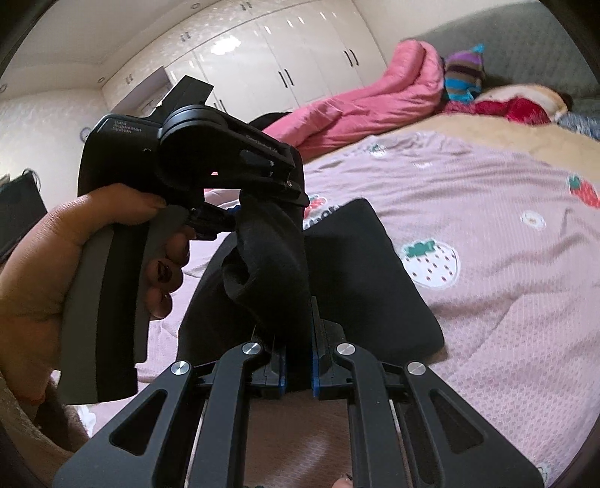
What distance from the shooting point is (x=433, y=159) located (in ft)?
1.23

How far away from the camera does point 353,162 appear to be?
1.734ft

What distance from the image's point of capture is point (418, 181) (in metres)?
0.32

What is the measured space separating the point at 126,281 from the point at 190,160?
2.53 inches

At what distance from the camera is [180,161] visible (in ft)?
0.31

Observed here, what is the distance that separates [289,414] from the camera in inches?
5.00

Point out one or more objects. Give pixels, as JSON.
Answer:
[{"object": "black folded garment", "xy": [368, 285]}, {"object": "bed", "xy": [506, 300]}]

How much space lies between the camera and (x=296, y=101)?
2185 mm

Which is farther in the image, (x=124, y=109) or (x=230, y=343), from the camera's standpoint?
(x=124, y=109)

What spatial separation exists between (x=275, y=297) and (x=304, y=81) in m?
2.70

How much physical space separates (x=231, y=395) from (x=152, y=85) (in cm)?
349.2

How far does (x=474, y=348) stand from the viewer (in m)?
0.11

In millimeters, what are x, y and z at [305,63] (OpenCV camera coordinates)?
(74, -2013, 1938)

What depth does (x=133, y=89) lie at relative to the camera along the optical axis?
182.0 cm

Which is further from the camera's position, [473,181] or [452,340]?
[473,181]

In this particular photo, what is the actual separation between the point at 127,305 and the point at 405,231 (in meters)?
0.26

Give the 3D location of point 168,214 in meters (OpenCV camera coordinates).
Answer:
(-0.069, -0.017, 0.108)

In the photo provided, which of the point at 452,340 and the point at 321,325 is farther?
the point at 452,340
